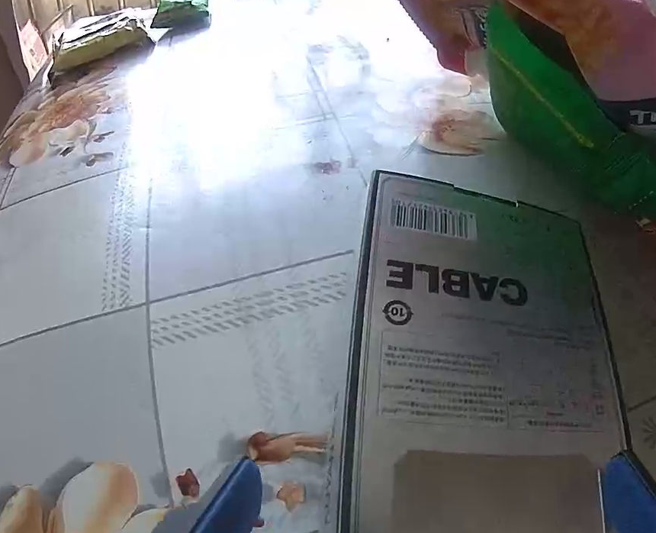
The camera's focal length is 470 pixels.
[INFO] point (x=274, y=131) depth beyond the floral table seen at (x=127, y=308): 6.9cm.
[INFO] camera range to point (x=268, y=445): 13.2cm.
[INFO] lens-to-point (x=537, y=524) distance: 8.7cm.
